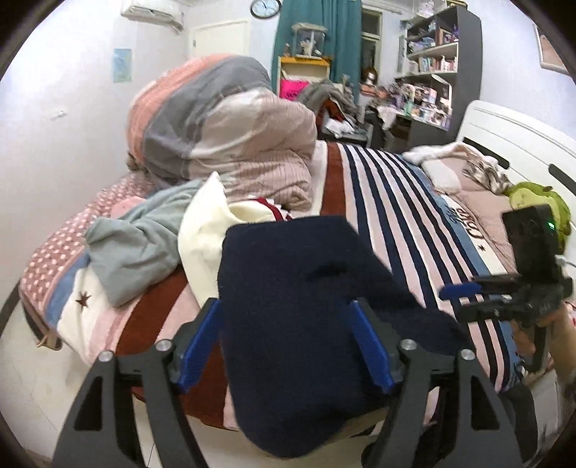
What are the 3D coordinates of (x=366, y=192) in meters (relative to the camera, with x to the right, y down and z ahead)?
(0.284, -0.176, 0.731)

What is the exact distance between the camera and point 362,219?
58.7 cm

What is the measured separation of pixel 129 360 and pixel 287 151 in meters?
0.653

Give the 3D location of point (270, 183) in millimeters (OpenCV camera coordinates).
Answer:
(-41, -155, 565)

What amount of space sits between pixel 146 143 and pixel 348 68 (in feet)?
8.881

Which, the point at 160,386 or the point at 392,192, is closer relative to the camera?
the point at 160,386

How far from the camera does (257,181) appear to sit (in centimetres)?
56.1

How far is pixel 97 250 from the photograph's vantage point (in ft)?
0.918

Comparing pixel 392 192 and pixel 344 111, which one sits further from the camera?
pixel 344 111

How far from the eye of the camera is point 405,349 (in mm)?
68

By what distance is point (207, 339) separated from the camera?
0.086 metres

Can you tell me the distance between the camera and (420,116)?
4.181ft

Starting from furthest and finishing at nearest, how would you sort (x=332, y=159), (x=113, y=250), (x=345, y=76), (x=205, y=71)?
(x=345, y=76) > (x=332, y=159) > (x=205, y=71) > (x=113, y=250)

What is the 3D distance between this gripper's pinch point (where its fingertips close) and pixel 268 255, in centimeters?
7.5

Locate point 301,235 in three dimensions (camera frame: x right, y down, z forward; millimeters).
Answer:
(15, -7, 220)

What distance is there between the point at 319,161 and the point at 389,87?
2336mm

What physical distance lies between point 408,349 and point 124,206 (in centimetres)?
52.1

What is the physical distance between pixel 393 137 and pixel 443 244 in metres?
1.847

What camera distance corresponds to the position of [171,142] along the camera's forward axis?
1.675ft

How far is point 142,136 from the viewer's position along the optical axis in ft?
1.664

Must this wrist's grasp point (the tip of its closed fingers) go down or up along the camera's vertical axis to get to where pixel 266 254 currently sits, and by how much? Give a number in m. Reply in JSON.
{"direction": "up", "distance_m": 0.024}

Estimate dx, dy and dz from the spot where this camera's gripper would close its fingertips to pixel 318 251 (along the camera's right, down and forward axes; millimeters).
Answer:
(30, -27, 67)

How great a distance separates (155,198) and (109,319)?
25.4 centimetres

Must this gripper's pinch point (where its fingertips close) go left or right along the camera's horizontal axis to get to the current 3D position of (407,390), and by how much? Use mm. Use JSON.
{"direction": "right", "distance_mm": 38}

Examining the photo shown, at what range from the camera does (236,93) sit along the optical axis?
1.660 ft

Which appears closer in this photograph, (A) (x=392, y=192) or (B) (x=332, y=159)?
(A) (x=392, y=192)

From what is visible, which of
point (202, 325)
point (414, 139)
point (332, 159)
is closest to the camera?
point (202, 325)
